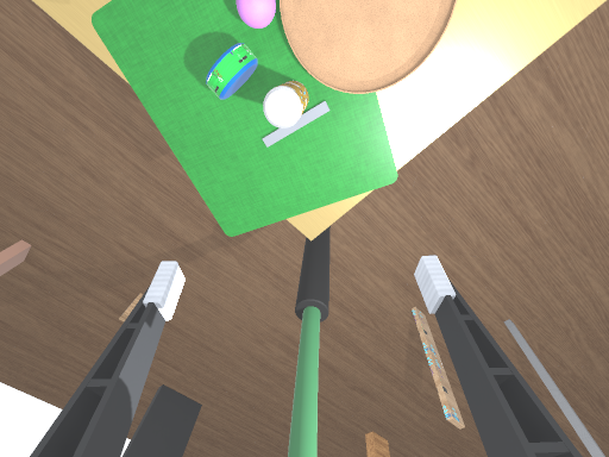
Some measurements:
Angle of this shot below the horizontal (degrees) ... 59
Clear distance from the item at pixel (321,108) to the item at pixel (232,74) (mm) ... 89
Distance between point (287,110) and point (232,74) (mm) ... 107
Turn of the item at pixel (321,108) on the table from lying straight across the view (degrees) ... 30
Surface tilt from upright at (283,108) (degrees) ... 90
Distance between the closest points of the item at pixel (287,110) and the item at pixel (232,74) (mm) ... 46
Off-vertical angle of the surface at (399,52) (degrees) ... 90
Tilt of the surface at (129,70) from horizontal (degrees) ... 0
